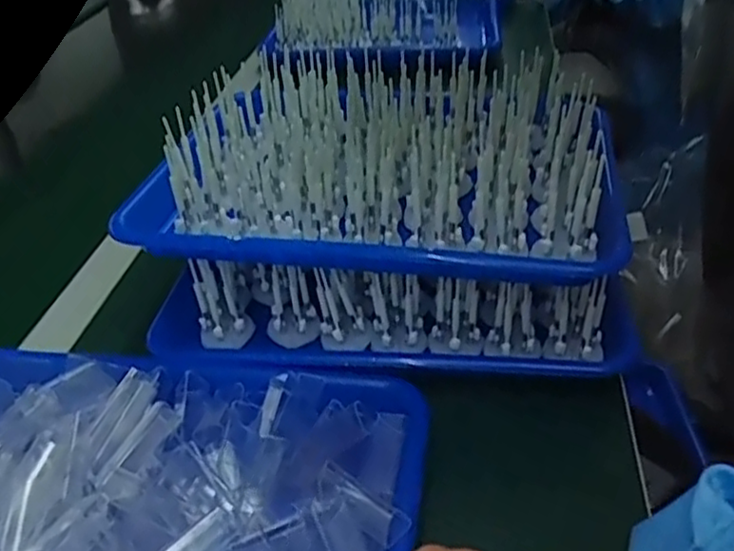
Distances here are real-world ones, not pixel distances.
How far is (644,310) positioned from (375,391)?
38.94 inches

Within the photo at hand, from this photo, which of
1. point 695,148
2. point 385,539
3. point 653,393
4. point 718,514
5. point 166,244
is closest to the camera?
point 718,514

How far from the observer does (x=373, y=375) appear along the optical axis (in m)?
0.444

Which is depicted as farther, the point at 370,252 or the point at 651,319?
the point at 651,319

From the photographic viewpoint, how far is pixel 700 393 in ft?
3.943

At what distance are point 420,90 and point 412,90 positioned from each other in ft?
0.081

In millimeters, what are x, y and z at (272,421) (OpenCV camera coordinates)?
(-56, 87, 415)

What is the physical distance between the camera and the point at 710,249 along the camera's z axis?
3.252ft

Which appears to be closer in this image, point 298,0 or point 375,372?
point 375,372

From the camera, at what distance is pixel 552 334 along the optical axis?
1.557ft

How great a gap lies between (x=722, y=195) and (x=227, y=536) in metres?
0.747

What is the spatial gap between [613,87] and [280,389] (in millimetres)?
1171

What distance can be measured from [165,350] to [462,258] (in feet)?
0.719

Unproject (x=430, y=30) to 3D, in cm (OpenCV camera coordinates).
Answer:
(8.4, -32.6, 93.2)

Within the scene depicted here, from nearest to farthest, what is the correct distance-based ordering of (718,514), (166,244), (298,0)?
(718,514)
(166,244)
(298,0)

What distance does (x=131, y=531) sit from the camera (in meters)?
0.354

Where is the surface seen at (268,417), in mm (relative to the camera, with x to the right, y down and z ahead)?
(-58, 84, 415)

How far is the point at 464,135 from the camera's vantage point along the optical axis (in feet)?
1.738

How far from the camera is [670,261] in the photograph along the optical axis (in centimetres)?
122.9

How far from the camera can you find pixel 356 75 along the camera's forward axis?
1.818ft

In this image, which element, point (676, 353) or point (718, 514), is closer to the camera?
point (718, 514)

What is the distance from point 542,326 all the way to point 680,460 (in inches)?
11.73

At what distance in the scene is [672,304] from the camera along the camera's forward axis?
4.175 feet
